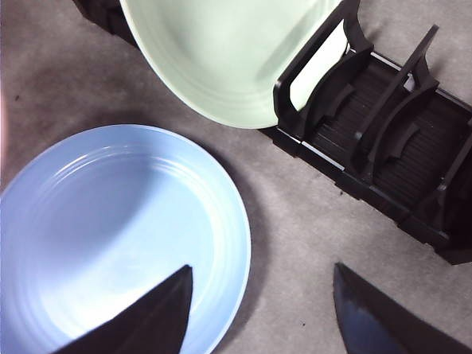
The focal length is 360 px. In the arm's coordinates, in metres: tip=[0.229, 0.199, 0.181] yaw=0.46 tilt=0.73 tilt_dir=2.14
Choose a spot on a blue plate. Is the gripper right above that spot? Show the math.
Blue plate: pixel (112, 239)
Spot straight below the gripper: (279, 302)
Gap right in the image ≈ -0.130 m
Gap up in the image ≈ 0.044 m
Image right, in the arm's axes = (cos(yaw), sin(yaw)) = (cos(0.46), sin(0.46)) = (0.896, 0.444)
Image up, in the arm's axes = (-sin(yaw), cos(yaw)) = (-0.444, 0.896)
Move = gap right · image right + gap up · image up = -0.130 · (0.896, 0.444) + 0.044 · (-0.444, 0.896) = (-0.136, -0.018) m
Goal = tip + move = (0.229, 0.199) + (-0.136, -0.018) = (0.093, 0.181) m
Distance to move = √((-0.136)² + (-0.018)²) = 0.137 m
Lined up (within 0.02 m)? 0.137 ≥ 0.02, so no
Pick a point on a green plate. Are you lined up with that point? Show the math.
Green plate: pixel (232, 56)
Spot straight below the gripper: (279, 302)
Gap right in the image ≈ -0.033 m
Gap up in the image ≈ 0.174 m
Image right, in the arm's axes = (cos(yaw), sin(yaw)) = (cos(0.46), sin(0.46)) = (0.896, 0.444)
Image up, in the arm's axes = (-sin(yaw), cos(yaw)) = (-0.444, 0.896)
Move = gap right · image right + gap up · image up = -0.033 · (0.896, 0.444) + 0.174 · (-0.444, 0.896) = (-0.107, 0.141) m
Goal = tip + move = (0.229, 0.199) + (-0.107, 0.141) = (0.122, 0.340) m
Distance to move = √((-0.107)² + 0.141²) = 0.177 m
Lined up (within 0.02 m)? 0.177 ≥ 0.02, so no
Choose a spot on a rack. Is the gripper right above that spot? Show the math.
Rack: pixel (398, 135)
Spot straight below the gripper: (279, 302)
Gap right in the image ≈ 0.096 m
Gap up in the image ≈ 0.128 m
Image right, in the arm's axes = (cos(yaw), sin(yaw)) = (cos(0.46), sin(0.46)) = (0.896, 0.444)
Image up, in the arm's axes = (-sin(yaw), cos(yaw)) = (-0.444, 0.896)
Move = gap right · image right + gap up · image up = 0.096 · (0.896, 0.444) + 0.128 · (-0.444, 0.896) = (0.029, 0.157) m
Goal = tip + move = (0.229, 0.199) + (0.029, 0.157) = (0.258, 0.356) m
Distance to move = √(0.029² + 0.157²) = 0.160 m
Lined up (within 0.02 m)? 0.160 ≥ 0.02, so no
